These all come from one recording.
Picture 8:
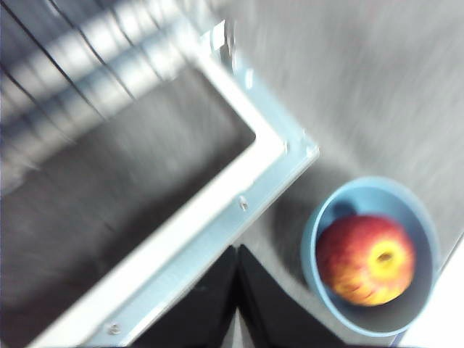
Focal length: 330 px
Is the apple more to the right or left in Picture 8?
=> right
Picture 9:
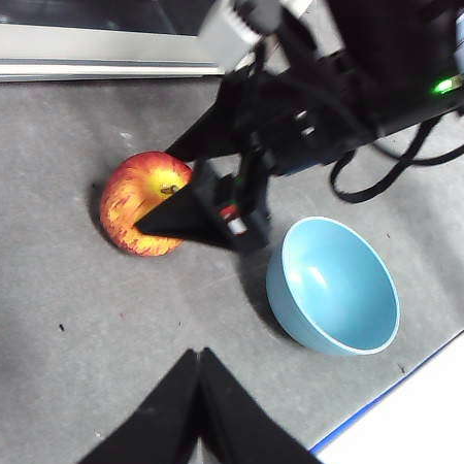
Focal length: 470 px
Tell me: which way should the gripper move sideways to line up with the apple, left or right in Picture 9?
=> left
